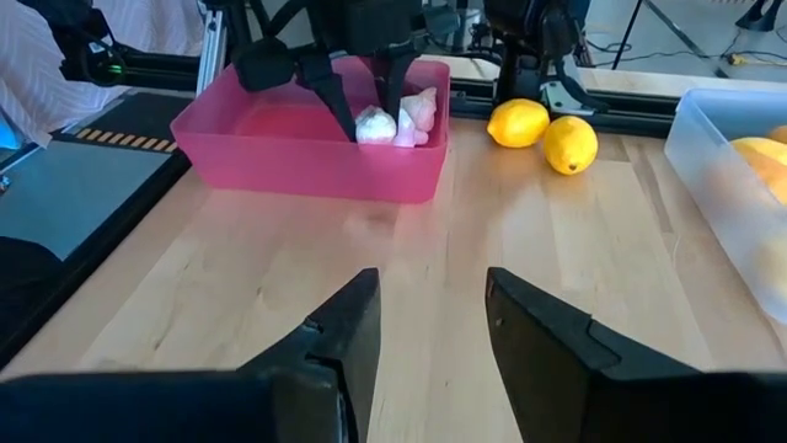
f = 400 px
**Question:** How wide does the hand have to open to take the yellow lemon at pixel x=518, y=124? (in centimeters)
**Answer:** Roughly 6.5 centimeters.

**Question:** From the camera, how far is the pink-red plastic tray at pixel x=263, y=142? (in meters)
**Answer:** About 0.350 meters.

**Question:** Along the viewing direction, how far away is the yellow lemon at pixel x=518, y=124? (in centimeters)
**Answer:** Roughly 42.9 centimeters.

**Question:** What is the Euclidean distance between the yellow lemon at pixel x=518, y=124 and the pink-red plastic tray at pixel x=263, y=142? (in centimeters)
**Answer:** Somewhere around 26.2 centimeters.

